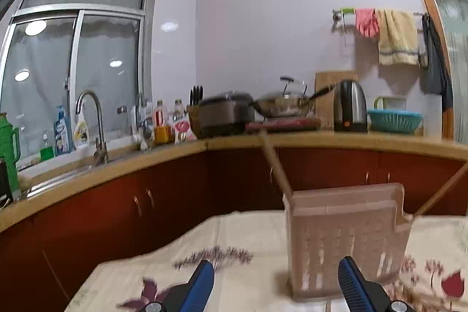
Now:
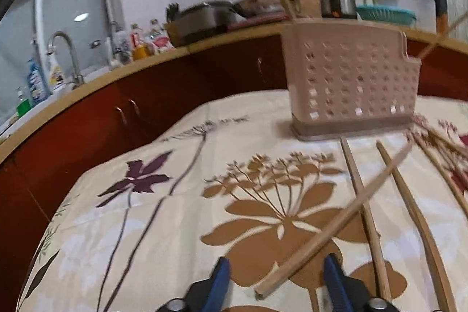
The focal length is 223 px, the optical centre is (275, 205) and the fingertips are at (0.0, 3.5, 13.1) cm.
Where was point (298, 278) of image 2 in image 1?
out of view
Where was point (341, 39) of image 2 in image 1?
[336, 224]
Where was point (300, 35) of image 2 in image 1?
[299, 225]
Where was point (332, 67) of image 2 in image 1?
[326, 247]
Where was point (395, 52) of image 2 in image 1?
[388, 224]
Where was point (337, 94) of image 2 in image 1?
[327, 268]
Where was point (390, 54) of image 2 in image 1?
[382, 228]
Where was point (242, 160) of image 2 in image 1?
out of view
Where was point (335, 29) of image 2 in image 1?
[331, 217]
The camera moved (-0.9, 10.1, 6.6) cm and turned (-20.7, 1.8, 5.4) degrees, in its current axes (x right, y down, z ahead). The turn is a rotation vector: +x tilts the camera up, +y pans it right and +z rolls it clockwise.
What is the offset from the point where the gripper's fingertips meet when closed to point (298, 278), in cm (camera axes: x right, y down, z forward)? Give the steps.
Same point in image 1: out of view, so can't triangulate
Estimated depth ≈ 13.2 cm
Right of the camera ≈ 1.4 cm
Down from the camera ≈ 4.5 cm
Offset = (right, down, depth) − fingertips = (1.4, 4.5, 13.2) − (0.0, 3.5, 13.1) = (1.4, 1.0, 0.1) cm
Is that point where the fingertips would close? yes
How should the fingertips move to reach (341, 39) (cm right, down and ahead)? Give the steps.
Same point in image 1: (336, 224)
Lens distortion: too large to triangulate
Estimated depth ≈ 17.6 cm
Right of the camera ≈ 6.9 cm
Down from the camera ≈ -17.3 cm
Offset = (right, down, depth) − fingertips = (6.9, -17.3, 17.6) − (0.0, 3.5, 13.1) = (6.9, -20.8, 4.5) cm
Is that point where the fingertips would close? no
